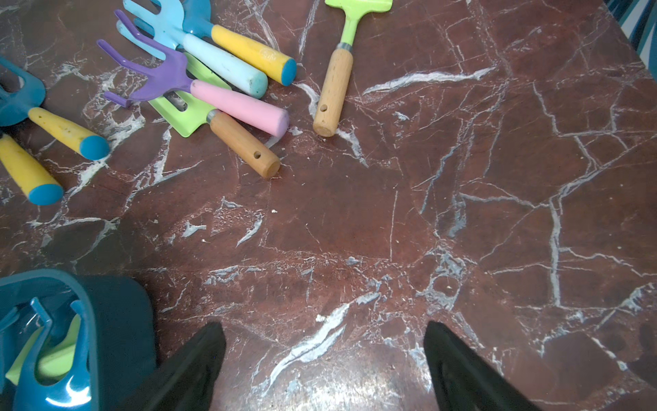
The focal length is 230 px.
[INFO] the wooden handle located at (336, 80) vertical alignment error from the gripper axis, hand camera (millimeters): 86 up
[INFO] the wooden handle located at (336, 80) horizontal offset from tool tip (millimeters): 11 right
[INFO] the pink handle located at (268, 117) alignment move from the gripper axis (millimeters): 53 left / 57 up
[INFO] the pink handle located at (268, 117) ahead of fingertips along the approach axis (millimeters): 166
